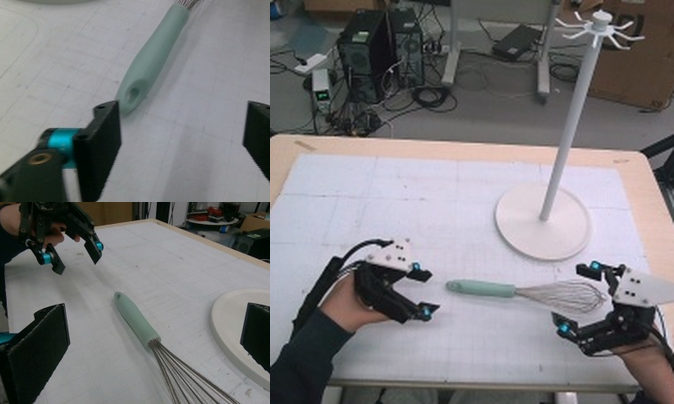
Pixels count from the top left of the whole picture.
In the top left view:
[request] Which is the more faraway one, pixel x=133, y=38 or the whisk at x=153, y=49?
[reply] Looks like pixel x=133, y=38.
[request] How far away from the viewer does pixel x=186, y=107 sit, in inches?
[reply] It's roughly 7.0 in from the lens.
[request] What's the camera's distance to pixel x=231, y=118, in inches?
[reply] It's 6.8 in away.
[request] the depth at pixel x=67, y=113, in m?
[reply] 0.176 m.
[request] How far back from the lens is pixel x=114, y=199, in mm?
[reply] Roughly 142 mm.
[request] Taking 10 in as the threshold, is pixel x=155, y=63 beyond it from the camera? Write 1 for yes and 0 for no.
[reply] 0
